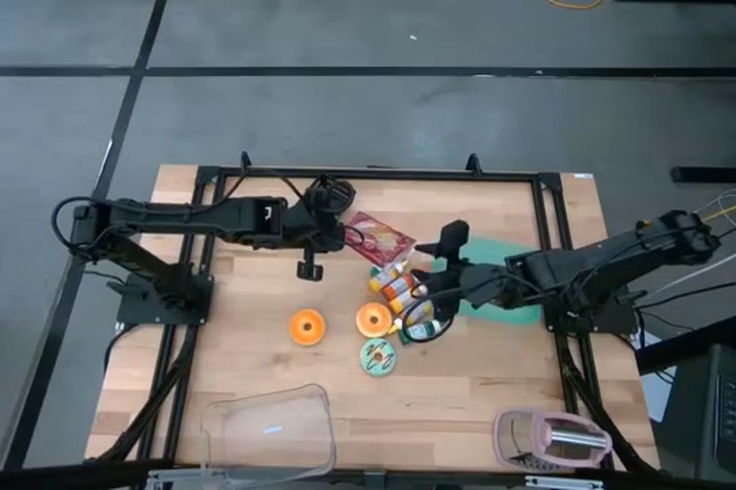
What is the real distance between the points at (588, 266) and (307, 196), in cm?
51.0
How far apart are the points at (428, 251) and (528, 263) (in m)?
0.179
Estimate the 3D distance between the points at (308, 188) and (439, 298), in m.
0.334
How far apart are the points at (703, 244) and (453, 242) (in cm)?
38.5
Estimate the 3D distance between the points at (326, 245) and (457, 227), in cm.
23.8
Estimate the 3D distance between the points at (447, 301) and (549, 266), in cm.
17.2
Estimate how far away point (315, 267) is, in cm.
84.2
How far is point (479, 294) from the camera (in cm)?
64.9
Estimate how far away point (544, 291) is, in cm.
67.1
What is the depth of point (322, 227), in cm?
71.8
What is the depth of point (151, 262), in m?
0.833
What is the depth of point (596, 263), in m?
0.667
